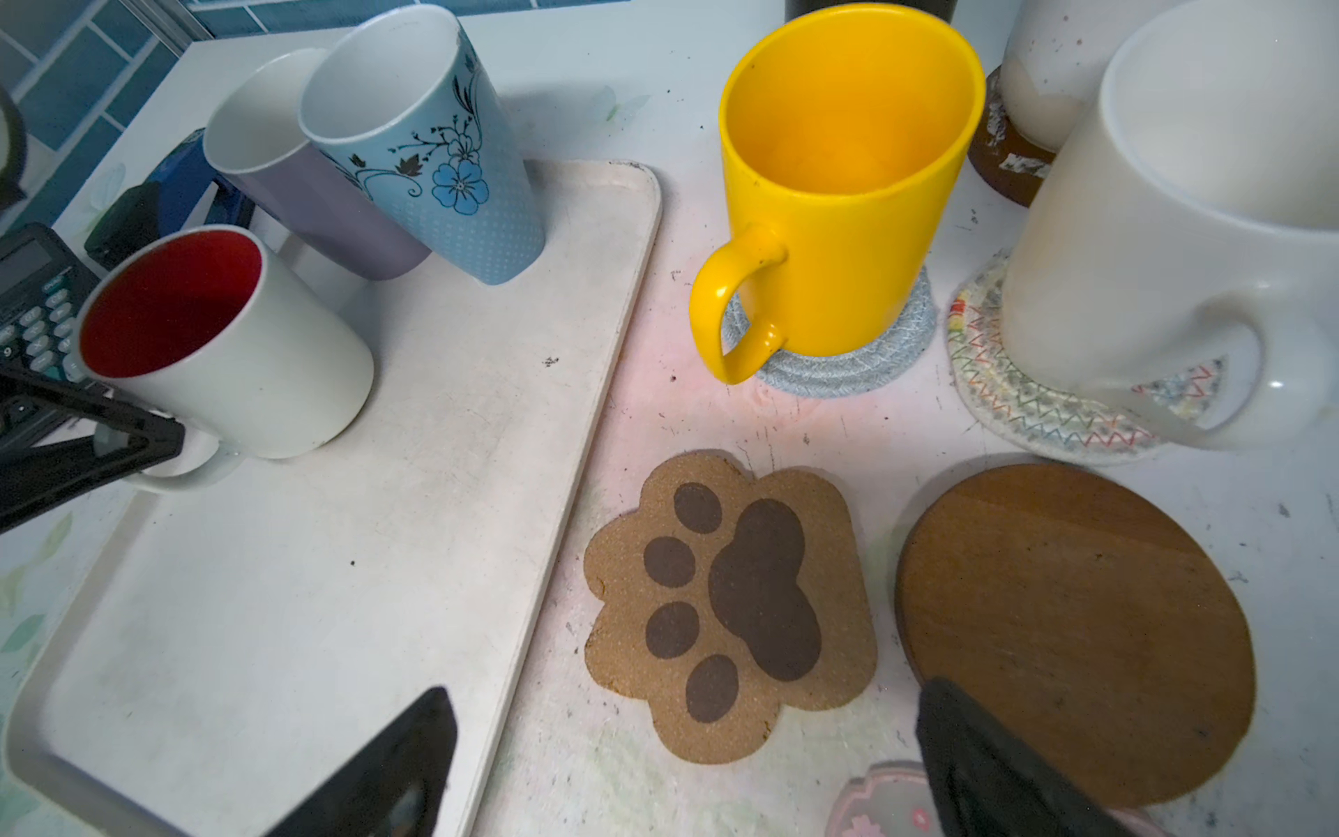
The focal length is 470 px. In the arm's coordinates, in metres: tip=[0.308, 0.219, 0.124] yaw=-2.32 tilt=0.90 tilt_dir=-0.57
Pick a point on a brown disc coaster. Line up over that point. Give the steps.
Brown disc coaster: pixel (1062, 600)
Spot straight below the gripper: (734, 682)
Error right in the picture ≈ 0.122 m
Error up in the picture ≈ 0.026 m
Picture right, in the arm's axes = (cos(yaw), sin(yaw)) = (cos(-2.32), sin(-2.32)) = (-0.681, -0.732)
Picture up, in the arm's axes = (-sin(yaw), cos(yaw)) = (0.732, -0.681)
Move = error right · picture right + error up · picture up = 0.122 · (-0.681, -0.732) + 0.026 · (0.732, -0.681) = (-0.064, -0.107) m
Target = tip + move = (0.308, 0.219) + (-0.064, -0.107) = (0.244, 0.112) m
Length of the move = √((-0.064)² + (-0.107)²) = 0.125 m
Lined up before the move (within 0.02 m)? 0.125 ≥ 0.02, so no
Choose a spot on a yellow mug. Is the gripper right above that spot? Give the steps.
Yellow mug: pixel (853, 100)
Spot straight below the gripper: (734, 682)
Error right in the picture ≈ 0.065 m
Error up in the picture ≈ 0.194 m
Picture right, in the arm's axes = (cos(yaw), sin(yaw)) = (cos(-2.32), sin(-2.32)) = (-0.681, -0.732)
Picture up, in the arm's axes = (-sin(yaw), cos(yaw)) = (0.732, -0.681)
Move = error right · picture right + error up · picture up = 0.065 · (-0.681, -0.732) + 0.194 · (0.732, -0.681) = (0.098, -0.180) m
Target = tip + move = (0.308, 0.219) + (0.098, -0.180) = (0.406, 0.039) m
Length of the move = √(0.098² + (-0.180)²) = 0.205 m
Lined up (within 0.02 m)? 0.205 ≥ 0.02, so no
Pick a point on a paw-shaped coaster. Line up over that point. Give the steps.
Paw-shaped coaster: pixel (732, 629)
Spot straight below the gripper: (734, 682)
Error right in the picture ≈ -0.001 m
Error up in the picture ≈ 0.018 m
Picture right, in the arm's axes = (cos(yaw), sin(yaw)) = (cos(-2.32), sin(-2.32)) = (-0.681, -0.732)
Picture up, in the arm's axes = (-sin(yaw), cos(yaw)) = (0.732, -0.681)
Move = error right · picture right + error up · picture up = -0.001 · (-0.681, -0.732) + 0.018 · (0.732, -0.681) = (0.014, -0.012) m
Target = tip + move = (0.308, 0.219) + (0.014, -0.012) = (0.322, 0.207) m
Length of the move = √(0.014² + (-0.012)²) = 0.018 m
Lined up before the move (within 0.02 m)? 0.018 < 0.02, so yes
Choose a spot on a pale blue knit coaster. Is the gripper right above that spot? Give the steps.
Pale blue knit coaster: pixel (853, 373)
Spot straight below the gripper: (734, 682)
Error right in the picture ≈ 0.063 m
Error up in the picture ≈ 0.123 m
Picture right, in the arm's axes = (cos(yaw), sin(yaw)) = (cos(-2.32), sin(-2.32)) = (-0.681, -0.732)
Picture up, in the arm's axes = (-sin(yaw), cos(yaw)) = (0.732, -0.681)
Move = error right · picture right + error up · picture up = 0.063 · (-0.681, -0.732) + 0.123 · (0.732, -0.681) = (0.047, -0.130) m
Target = tip + move = (0.308, 0.219) + (0.047, -0.130) = (0.355, 0.089) m
Length of the move = √(0.047² + (-0.130)²) = 0.138 m
Lined up (within 0.02 m)? 0.138 ≥ 0.02, so no
